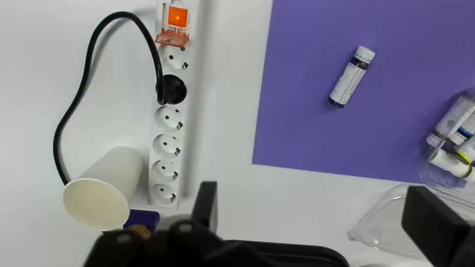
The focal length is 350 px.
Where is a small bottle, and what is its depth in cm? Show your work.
Pixel: (350, 78)
Edges: (335, 104), (368, 48)
Apparent size = sqrt((368 - 335)**2 + (104 - 48)**2) = 65 px
Physical size ~ 7.7 cm
Depth = focal length * physical size / apparent size = 350 * 7.7 / 65 = 41.5 cm
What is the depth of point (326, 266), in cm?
60.9
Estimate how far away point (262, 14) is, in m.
0.429
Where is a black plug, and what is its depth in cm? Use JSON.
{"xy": [174, 89], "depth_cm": 44.2}
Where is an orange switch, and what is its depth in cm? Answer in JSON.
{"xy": [178, 17], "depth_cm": 40.4}
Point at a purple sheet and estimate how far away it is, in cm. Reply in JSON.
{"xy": [383, 107], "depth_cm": 47.9}
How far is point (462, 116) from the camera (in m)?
0.453
